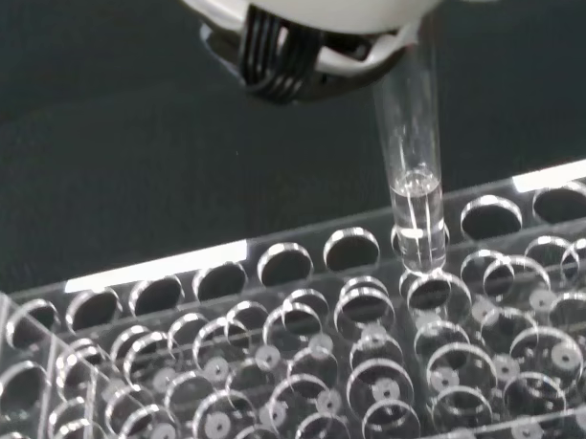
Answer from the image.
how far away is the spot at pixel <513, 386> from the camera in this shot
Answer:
232 millimetres
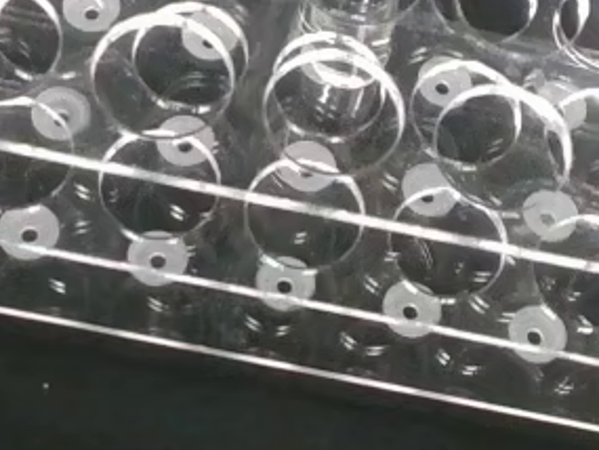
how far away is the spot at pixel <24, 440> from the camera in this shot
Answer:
223 millimetres
